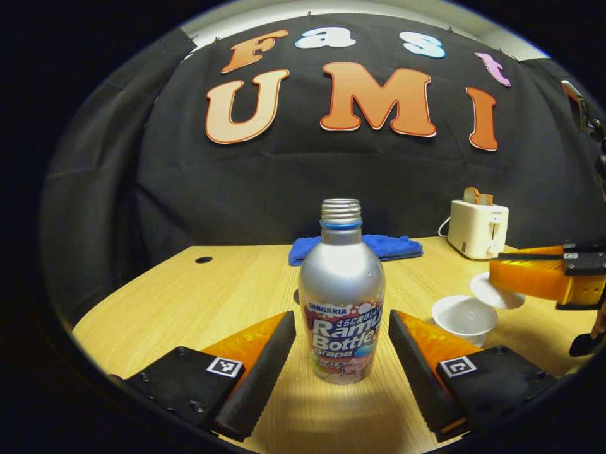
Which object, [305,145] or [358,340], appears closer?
[358,340]

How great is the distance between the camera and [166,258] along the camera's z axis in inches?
27.68

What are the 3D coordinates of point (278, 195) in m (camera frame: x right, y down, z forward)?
(-0.076, -0.104, 0.590)

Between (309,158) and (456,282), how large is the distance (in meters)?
0.51

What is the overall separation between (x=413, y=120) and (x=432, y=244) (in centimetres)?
45.4

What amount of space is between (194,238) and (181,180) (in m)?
0.24

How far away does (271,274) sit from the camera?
1.383 feet

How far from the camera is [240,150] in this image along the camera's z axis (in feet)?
1.83

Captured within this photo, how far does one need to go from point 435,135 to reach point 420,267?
0.47 metres

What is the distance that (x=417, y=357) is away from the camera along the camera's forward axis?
7.0 centimetres

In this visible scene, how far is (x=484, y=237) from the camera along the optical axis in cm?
35.7

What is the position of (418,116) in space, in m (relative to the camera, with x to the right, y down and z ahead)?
(0.330, -0.392, 0.453)

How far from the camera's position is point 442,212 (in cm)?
57.0

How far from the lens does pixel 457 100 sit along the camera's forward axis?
16.07 inches

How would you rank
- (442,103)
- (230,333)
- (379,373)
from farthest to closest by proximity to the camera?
1. (442,103)
2. (230,333)
3. (379,373)

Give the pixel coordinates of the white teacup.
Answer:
[464,315]

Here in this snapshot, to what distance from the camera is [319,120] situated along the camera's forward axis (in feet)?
1.66

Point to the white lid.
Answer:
(497, 294)

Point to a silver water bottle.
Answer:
(341, 296)

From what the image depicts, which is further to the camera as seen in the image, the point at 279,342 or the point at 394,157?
the point at 394,157
